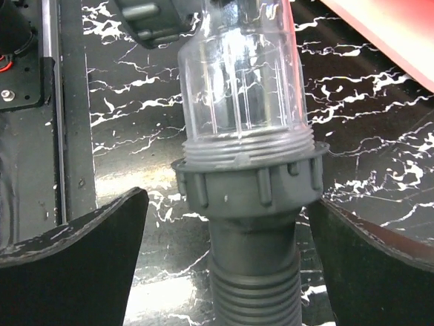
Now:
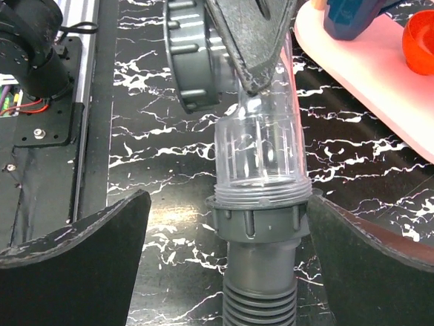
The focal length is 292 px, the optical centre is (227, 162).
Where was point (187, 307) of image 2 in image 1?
[189, 262]
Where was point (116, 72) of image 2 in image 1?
[84, 19]
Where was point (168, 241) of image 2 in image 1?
[163, 198]
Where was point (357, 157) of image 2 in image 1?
[357, 94]
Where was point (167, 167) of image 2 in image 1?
[154, 121]
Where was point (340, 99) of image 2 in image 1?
[336, 32]
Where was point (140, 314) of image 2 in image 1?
[143, 272]
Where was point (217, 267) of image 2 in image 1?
hidden
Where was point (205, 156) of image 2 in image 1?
hidden
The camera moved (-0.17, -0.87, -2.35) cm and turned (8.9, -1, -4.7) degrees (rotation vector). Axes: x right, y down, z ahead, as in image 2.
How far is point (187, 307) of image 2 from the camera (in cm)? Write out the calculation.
In image 1: (189, 262)
Lens distortion: small
Without the rotation = (189, 262) rotated by (-8.9, 1, 4.7) degrees = (181, 312)
Shift in x = 181 - 187 = -6 px, too small to triangulate
Depth ≈ 31.8 cm
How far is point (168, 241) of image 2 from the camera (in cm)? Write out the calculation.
In image 1: (163, 198)
Lens distortion: small
Without the rotation = (163, 198) rotated by (-8.9, 1, 4.7) degrees = (162, 240)
Shift in x = 162 - 168 = -6 px, too small to triangulate
Depth ≈ 34.7 cm
